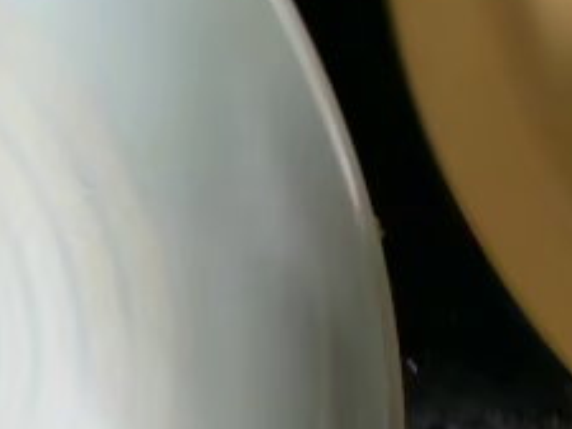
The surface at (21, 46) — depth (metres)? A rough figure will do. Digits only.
0.12
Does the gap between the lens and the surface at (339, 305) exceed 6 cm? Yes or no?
Yes
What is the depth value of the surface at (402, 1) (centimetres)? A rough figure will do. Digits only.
10
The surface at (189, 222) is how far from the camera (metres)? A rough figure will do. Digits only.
0.12
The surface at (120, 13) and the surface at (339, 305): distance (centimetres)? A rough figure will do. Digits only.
5
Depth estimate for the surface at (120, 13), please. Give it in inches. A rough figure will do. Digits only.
5
